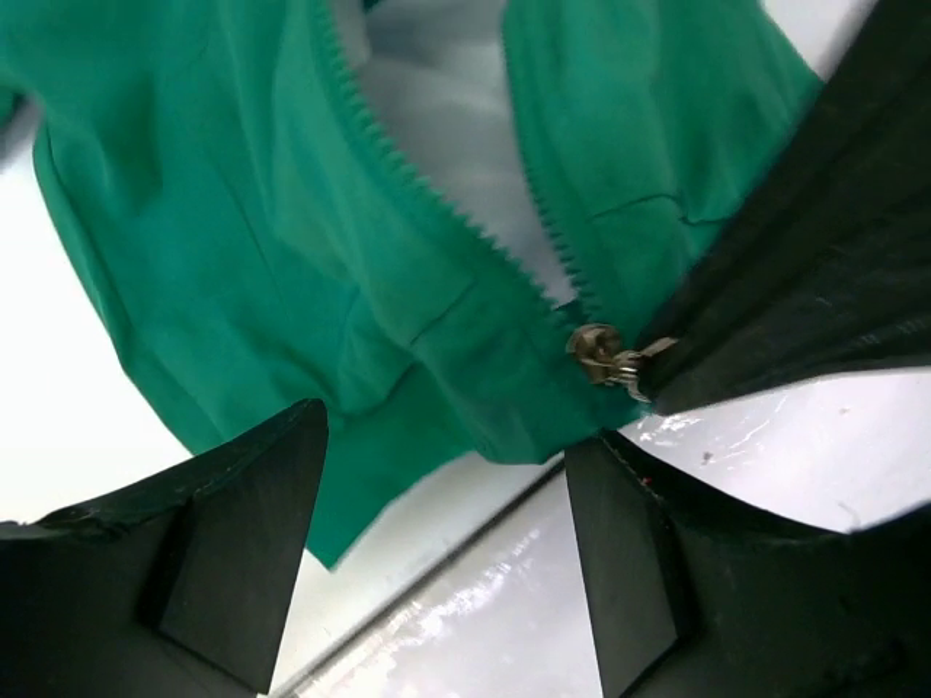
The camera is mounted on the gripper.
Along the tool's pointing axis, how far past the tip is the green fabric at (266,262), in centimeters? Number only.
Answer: 10.2
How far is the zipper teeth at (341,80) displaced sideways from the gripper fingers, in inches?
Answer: left 0.9
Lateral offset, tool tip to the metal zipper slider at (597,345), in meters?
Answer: right 0.033
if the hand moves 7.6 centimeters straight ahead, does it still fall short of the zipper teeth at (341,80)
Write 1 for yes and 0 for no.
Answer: 0
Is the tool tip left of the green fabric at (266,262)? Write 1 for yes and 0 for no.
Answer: 0
